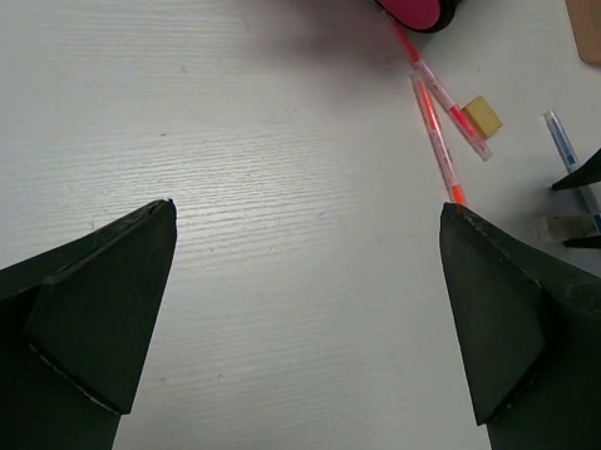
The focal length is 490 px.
When adding a border on one side to centre the yellow eraser, which side is left without a border, right or left? Answer in JSON.
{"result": "left"}

Fill the blank with right or left so the sentence is correct for the camera view: 'The gripper is not to the ___ of the yellow eraser.'
Answer in JSON.
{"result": "right"}

